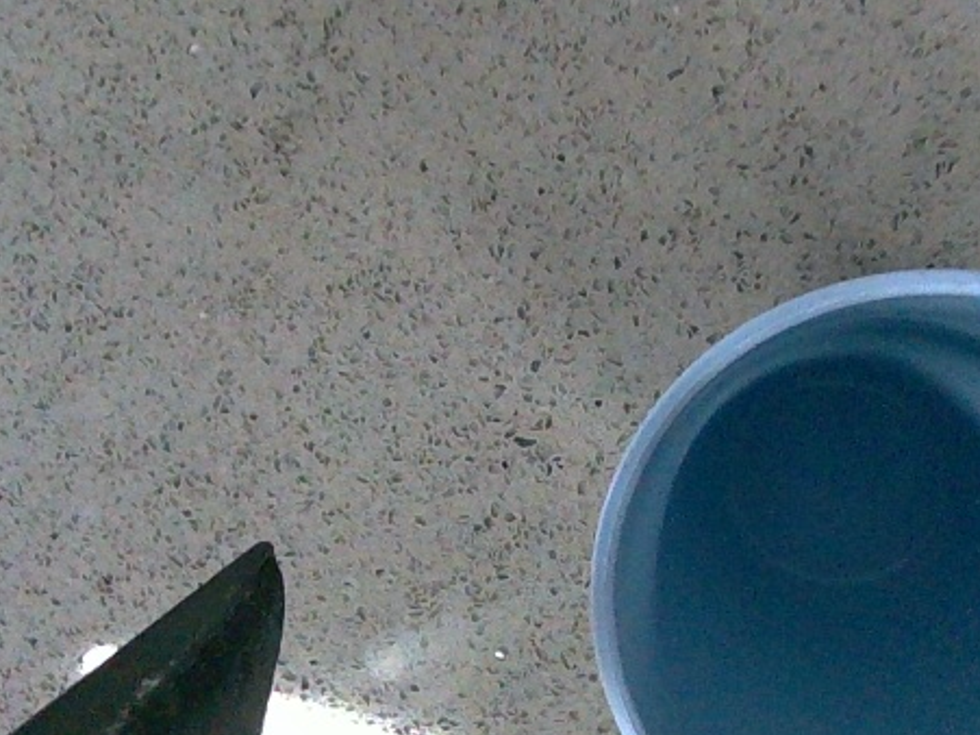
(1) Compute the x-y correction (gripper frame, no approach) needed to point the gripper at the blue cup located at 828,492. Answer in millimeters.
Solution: 54 millimeters to the right, 49 millimeters down
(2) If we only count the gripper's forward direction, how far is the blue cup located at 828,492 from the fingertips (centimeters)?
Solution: 8.1 centimeters
